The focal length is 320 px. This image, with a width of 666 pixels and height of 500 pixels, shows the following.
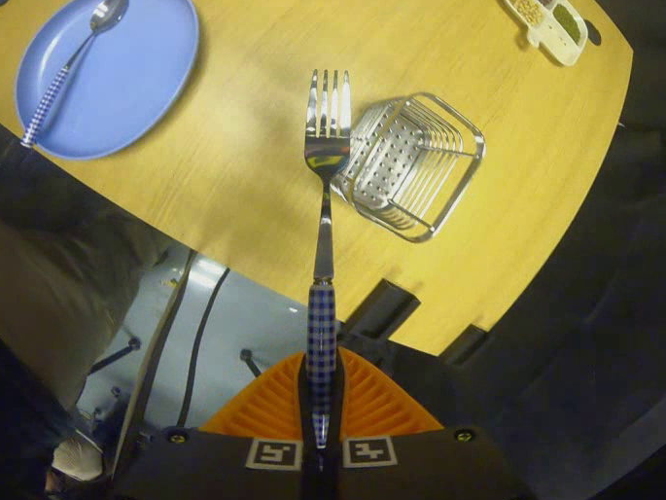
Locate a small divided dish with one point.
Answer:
(544, 15)

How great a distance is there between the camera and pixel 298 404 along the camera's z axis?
9.7 centimetres

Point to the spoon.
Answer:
[71,66]

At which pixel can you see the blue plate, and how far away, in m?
[151, 61], 0.198 m

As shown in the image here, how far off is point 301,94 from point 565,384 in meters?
0.803

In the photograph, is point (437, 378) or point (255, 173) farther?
point (437, 378)

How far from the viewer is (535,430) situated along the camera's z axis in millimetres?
495

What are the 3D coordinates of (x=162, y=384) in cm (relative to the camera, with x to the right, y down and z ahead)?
(-72.3, 68.3, 112.2)

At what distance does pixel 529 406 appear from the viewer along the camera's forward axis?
55.2 centimetres

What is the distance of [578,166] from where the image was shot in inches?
13.62

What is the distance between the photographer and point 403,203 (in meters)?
0.312

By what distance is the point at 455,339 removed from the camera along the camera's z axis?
0.432 metres

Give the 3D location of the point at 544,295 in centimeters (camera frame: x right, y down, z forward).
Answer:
(40.6, 10.7, 51.0)

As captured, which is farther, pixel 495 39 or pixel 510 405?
pixel 510 405

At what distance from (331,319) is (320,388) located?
33 mm

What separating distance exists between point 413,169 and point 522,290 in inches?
11.44

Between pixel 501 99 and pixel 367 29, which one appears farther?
pixel 501 99

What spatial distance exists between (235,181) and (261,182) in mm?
24

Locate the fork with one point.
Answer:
[324, 188]

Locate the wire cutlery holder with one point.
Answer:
(418,163)

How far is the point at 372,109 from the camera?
0.850 ft

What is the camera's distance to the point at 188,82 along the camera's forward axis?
8.74 inches
